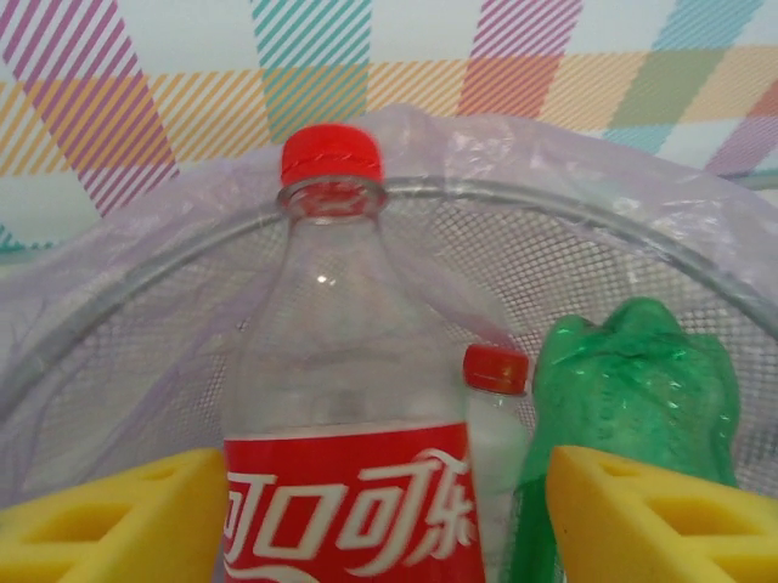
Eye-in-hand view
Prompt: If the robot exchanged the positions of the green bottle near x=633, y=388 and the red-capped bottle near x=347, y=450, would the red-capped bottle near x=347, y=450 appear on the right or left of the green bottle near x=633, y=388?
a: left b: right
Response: b: right

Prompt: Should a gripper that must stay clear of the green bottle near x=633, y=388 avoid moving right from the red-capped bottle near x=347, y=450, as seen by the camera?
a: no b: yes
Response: b: yes

